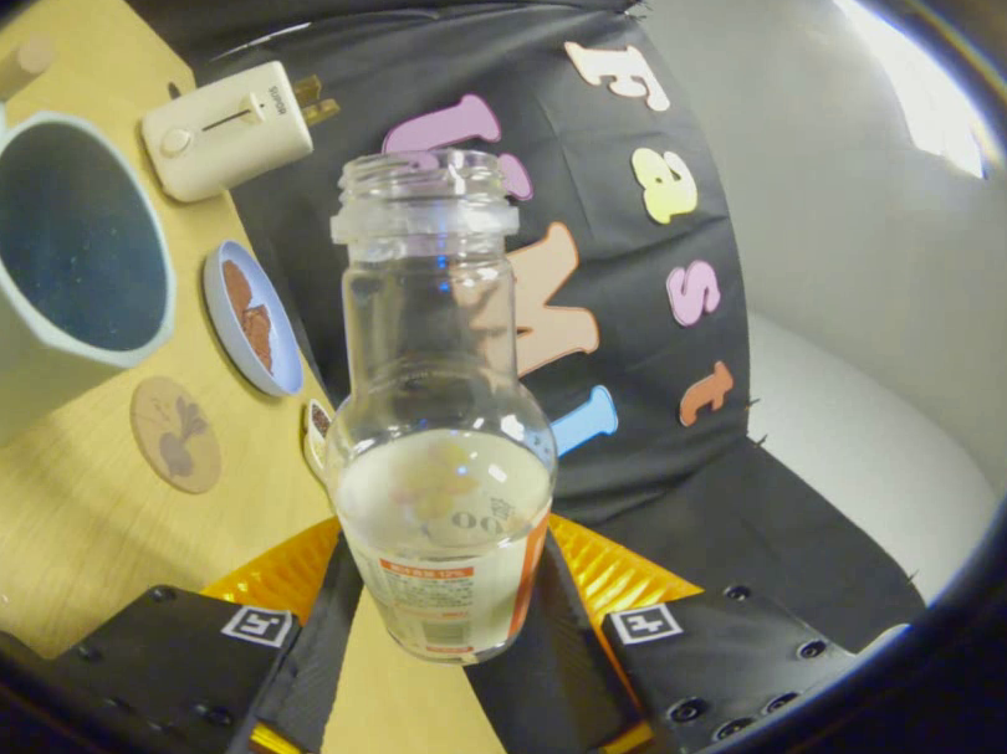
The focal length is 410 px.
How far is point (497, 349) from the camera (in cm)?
9.0
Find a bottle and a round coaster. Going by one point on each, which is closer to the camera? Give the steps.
Bottle: pixel (439, 440), depth ≈ 8.6 cm
Round coaster: pixel (174, 430), depth ≈ 18.8 cm
Comparison: 8.6 < 18.8
Closer to the camera: bottle
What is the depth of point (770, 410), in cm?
120.0
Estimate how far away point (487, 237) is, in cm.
8.3
